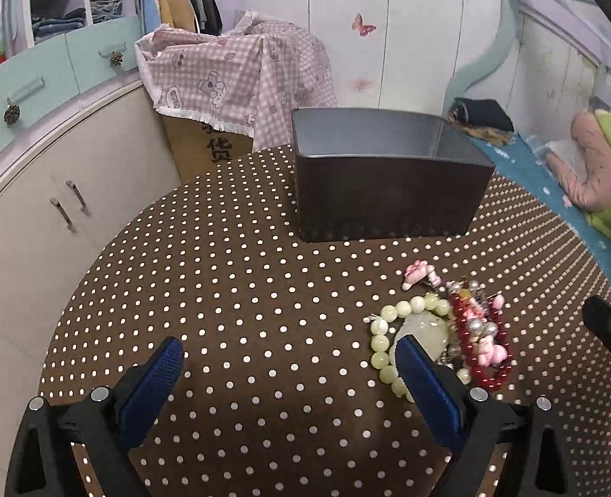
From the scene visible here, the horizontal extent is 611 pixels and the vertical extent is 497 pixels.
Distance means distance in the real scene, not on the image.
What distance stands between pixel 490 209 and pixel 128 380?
30.6 cm

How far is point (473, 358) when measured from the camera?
0.112 meters

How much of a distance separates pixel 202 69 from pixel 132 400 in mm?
867

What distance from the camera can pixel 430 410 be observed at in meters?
0.072

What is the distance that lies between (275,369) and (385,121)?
0.212m

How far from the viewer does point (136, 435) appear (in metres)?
0.055

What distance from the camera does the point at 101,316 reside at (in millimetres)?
146

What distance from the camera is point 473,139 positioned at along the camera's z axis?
40.42 inches

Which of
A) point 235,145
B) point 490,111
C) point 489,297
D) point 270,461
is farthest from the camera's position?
point 490,111

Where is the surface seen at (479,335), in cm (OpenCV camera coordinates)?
(9.9, 4.7, 12.2)

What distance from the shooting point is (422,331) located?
133 millimetres

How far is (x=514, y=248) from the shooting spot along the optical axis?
187mm

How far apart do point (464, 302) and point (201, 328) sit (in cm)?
15.7

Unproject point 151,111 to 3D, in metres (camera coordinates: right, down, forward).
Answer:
(-0.533, -0.493, 0.737)

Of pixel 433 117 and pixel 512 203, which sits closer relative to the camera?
pixel 433 117

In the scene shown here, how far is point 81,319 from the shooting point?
0.144 m

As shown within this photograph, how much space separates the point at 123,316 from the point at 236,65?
2.406 feet

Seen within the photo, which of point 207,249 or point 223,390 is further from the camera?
point 207,249

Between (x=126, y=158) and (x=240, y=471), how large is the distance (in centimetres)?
89.8

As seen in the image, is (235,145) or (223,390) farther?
(235,145)

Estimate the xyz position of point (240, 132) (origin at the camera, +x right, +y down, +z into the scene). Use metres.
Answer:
(-0.190, -0.347, 0.726)

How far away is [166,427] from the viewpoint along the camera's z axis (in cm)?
10.3

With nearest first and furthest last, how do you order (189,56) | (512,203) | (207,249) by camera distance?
(207,249), (512,203), (189,56)
